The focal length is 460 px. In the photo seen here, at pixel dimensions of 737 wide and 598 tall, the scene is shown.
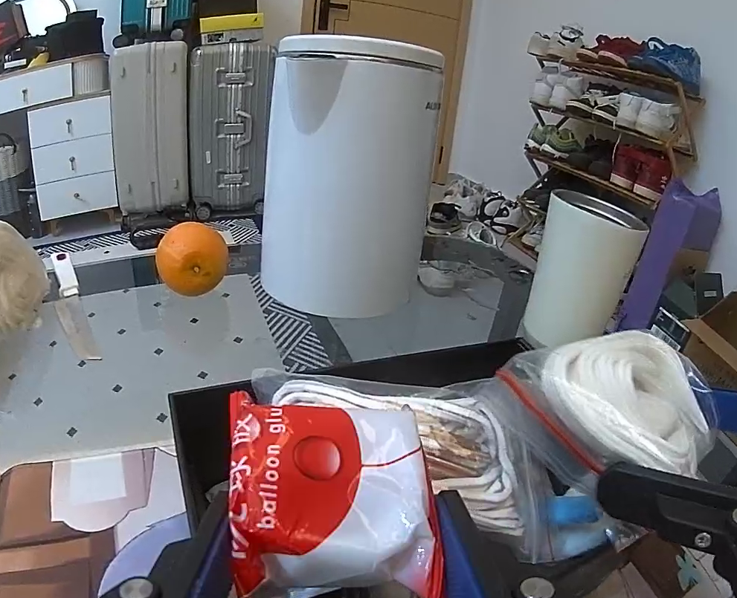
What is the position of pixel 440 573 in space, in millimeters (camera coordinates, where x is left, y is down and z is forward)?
(-18, 64, 93)

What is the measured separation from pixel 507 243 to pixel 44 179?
6.365 ft

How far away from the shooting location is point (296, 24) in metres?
1.959

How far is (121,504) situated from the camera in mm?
187

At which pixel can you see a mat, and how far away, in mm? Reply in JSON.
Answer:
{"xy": [44, 521], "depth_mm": 166}

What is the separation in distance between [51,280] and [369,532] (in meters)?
0.416

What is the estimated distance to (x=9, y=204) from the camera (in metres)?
1.436

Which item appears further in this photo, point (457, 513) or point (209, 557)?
point (457, 513)

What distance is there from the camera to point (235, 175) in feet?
5.772

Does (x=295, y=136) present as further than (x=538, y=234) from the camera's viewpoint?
No

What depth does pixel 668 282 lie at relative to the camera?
121.8 centimetres

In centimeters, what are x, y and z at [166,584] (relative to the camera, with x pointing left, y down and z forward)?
(3.8, 5.2, 6.7)

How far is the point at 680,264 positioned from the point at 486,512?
1.436m

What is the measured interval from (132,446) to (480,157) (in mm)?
2470

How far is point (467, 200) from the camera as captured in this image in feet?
6.700

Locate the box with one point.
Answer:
(197, 454)

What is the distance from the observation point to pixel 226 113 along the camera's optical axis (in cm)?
161.9

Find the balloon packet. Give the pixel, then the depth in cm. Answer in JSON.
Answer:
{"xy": [334, 498], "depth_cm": 9.9}

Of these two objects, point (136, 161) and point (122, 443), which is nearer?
point (122, 443)

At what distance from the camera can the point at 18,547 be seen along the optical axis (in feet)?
0.487

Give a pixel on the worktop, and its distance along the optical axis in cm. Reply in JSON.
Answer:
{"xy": [134, 379], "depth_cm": 27.4}
